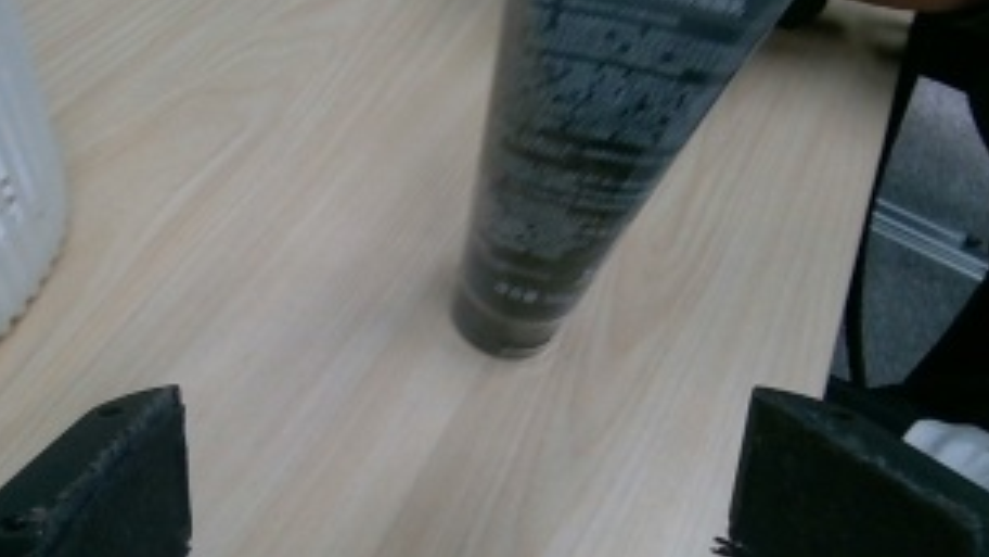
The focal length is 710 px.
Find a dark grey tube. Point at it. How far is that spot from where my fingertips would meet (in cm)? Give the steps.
Where the fingertips would meet: pixel (460, 425), depth ≈ 11.4 cm
Dark grey tube: pixel (623, 57), depth ≈ 14.0 cm
Ahead = object depth - fingertip depth = 14.0 - 11.4 = 2.6 cm
Right of the fingertips ≈ 3.5 cm
Down from the fingertips ≈ -7.1 cm
Total distance = √(ahead² + right² + down²) = √(2.6² + 3.5² + (-7.1)²) = 8.3 cm
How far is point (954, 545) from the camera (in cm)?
6.3
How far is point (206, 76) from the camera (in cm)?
28.3
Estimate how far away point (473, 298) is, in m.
0.215
